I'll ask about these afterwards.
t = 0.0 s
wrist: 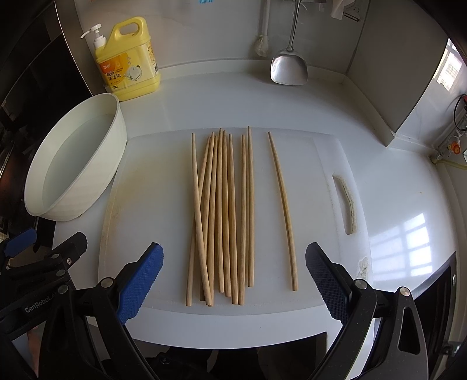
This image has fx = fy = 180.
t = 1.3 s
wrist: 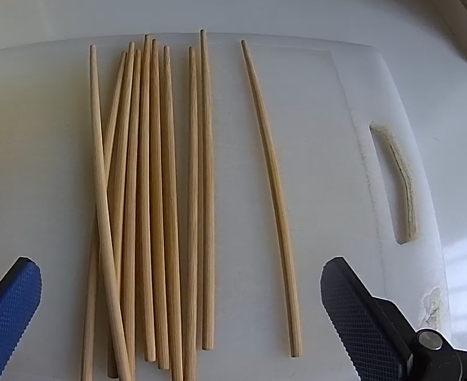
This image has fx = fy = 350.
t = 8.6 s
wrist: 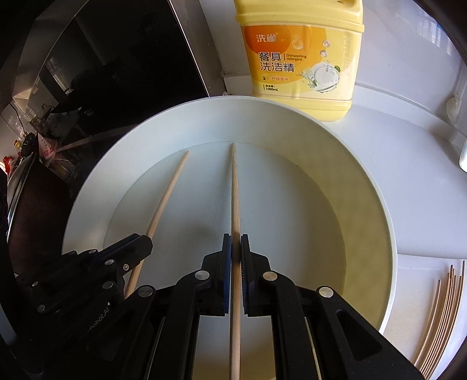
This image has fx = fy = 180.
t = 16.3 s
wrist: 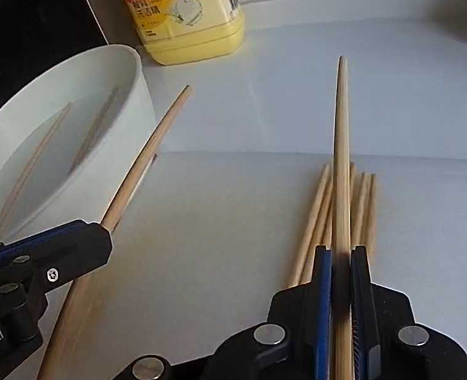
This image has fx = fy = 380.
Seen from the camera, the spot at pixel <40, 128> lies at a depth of 47 centimeters.
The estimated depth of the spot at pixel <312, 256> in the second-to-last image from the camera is 13 centimeters.
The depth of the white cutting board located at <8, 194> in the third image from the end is 21 centimeters.
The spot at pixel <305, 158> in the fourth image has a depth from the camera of 29 centimeters.
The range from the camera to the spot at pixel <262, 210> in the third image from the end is 23 centimeters.
